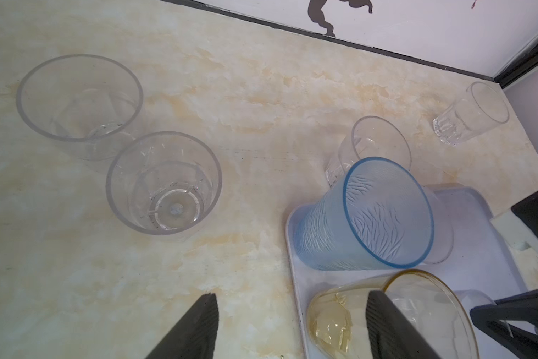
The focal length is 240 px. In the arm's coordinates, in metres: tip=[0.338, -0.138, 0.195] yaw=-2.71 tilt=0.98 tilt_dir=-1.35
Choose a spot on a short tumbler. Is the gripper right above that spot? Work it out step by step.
Short tumbler: pixel (155, 188)
Where the gripper would land: (236, 307)
Error right in the picture ≈ -0.098 m
Error up in the picture ≈ 0.109 m
Picture right, in the arm's axes = (cos(yaw), sin(yaw)) = (cos(-2.71), sin(-2.71)) = (-0.908, -0.418)
Picture up, in the arm's axes = (-sin(yaw), cos(yaw)) = (0.418, -0.908)
Move = error right × picture right + error up × picture up = -0.098 × (-0.908, -0.418) + 0.109 × (0.418, -0.908) = (0.135, -0.058) m
Target = tip + move = (0.338, -0.138) + (0.135, -0.058) = (0.473, -0.196) m
Length of the move = √(0.135² + (-0.058)²) = 0.147 m
Lined up (within 0.02 m)? 0.147 ≥ 0.02, so no
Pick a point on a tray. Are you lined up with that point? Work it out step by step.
Tray: pixel (479, 266)
Where the gripper would land: (236, 307)
Error right in the picture ≈ 0.370 m
Error up in the picture ≈ 0.046 m
Picture right, in the arm's axes = (cos(yaw), sin(yaw)) = (cos(-2.71), sin(-2.71)) = (-0.908, -0.418)
Picture up, in the arm's axes = (-sin(yaw), cos(yaw)) = (0.418, -0.908)
Move = error right × picture right + error up × picture up = 0.370 × (-0.908, -0.418) + 0.046 × (0.418, -0.908) = (-0.317, -0.196) m
Target = tip + move = (0.338, -0.138) + (-0.317, -0.196) = (0.021, -0.334) m
Length of the move = √((-0.317)² + (-0.196)²) = 0.373 m
Lined up (within 0.02 m)? 0.373 ≥ 0.02, so no
